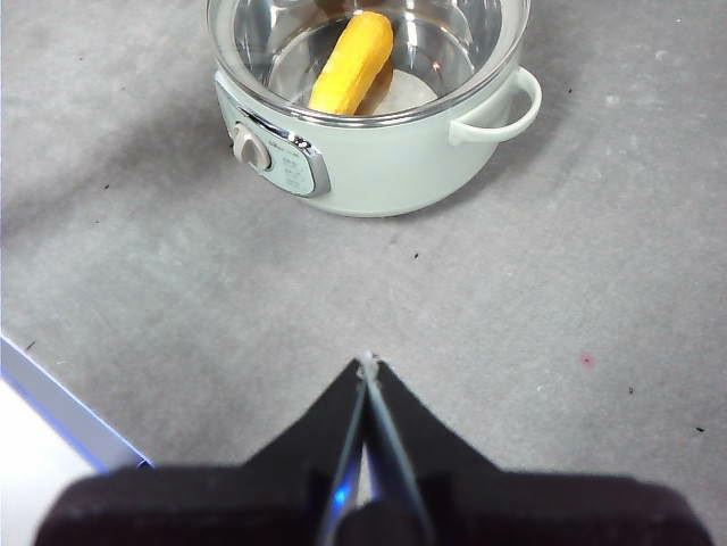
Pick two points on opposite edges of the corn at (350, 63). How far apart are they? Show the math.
Physical size ≈ 4.2 cm
Opposite edges: (331, 53), (376, 78)
Size in the image = √((376 - 331)² + (78 - 53)²) = 51 px
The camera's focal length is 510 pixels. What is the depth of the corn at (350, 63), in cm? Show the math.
Distance = focal length · physical size / size in the image = 510 · 4.2 / 51 = 42.0 cm
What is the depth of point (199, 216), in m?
0.474
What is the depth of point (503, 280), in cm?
43.3
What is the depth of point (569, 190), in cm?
46.5
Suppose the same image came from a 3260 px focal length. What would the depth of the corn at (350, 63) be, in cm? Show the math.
Distance = focal length · physical size / size in the image = 3260 · 4.2 / 51 = 268.5 cm
